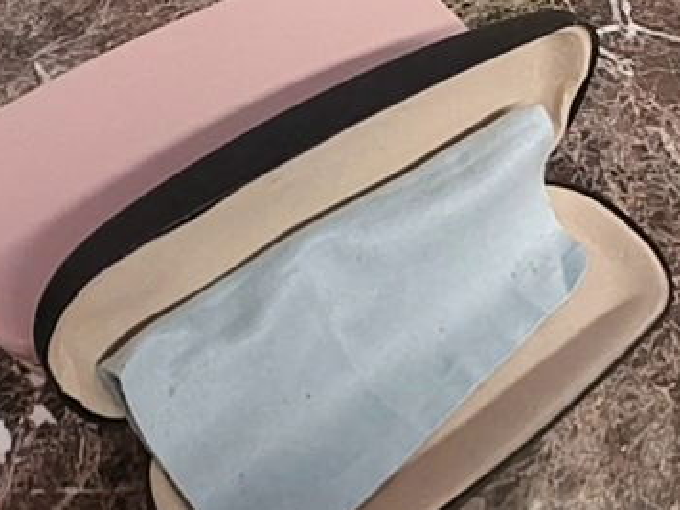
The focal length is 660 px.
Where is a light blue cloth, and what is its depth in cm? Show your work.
Pixel: (280, 392)
Endpoints: (311, 224), (439, 427)
Span in the image = √((439 − 311)² + (427 − 224)²) = 240 px
Real span ≈ 6.2 cm
Depth = focal length × real span ÷ span in the image = 660 × 6.2 ÷ 240 = 17.1 cm
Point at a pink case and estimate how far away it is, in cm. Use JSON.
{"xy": [29, 179], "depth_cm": 14.3}
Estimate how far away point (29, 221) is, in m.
0.14
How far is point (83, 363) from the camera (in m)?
0.13
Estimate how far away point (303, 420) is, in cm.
16.0
